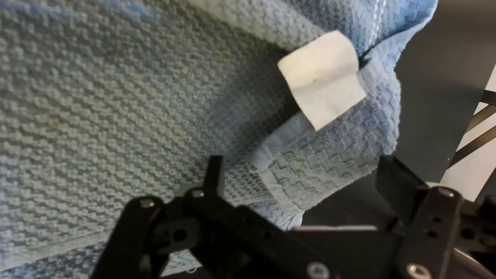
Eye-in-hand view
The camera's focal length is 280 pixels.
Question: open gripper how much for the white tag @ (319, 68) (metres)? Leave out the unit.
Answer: 0.041

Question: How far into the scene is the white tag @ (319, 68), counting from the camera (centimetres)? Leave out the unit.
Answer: 14.7

